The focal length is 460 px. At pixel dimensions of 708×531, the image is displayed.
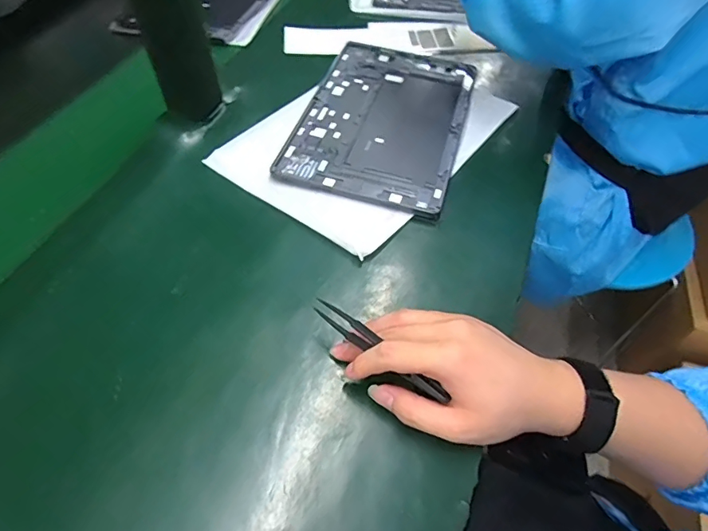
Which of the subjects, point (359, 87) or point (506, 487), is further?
point (359, 87)

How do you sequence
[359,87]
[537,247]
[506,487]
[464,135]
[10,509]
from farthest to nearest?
[537,247]
[359,87]
[464,135]
[506,487]
[10,509]

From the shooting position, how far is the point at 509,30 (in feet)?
1.426

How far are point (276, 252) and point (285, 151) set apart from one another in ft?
0.402

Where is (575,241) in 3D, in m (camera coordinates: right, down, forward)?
(0.305, -0.034, 0.635)

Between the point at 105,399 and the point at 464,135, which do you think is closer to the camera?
the point at 105,399

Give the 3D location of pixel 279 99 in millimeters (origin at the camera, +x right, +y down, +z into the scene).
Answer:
(-83, -185, 512)

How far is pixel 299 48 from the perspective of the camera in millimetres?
586

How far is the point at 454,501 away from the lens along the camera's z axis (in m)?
0.293

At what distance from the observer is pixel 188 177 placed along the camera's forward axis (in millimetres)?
444

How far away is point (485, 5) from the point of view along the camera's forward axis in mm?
448

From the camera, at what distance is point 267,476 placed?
29.6 cm

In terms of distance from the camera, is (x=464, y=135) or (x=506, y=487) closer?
(x=506, y=487)

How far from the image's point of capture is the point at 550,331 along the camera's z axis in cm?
122.2

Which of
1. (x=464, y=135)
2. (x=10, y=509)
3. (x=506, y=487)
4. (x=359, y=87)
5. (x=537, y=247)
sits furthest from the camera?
(x=537, y=247)

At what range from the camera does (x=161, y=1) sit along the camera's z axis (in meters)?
0.416

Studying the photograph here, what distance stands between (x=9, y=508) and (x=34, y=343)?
11.0cm

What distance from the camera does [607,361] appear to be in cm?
115.2

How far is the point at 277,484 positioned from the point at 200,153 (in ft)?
1.052

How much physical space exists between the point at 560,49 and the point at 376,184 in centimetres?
20.5

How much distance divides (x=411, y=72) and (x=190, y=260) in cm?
35.0

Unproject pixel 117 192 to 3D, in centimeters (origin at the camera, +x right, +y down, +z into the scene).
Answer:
(-22.0, -6.8, 42.9)

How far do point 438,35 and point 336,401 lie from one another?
520 mm
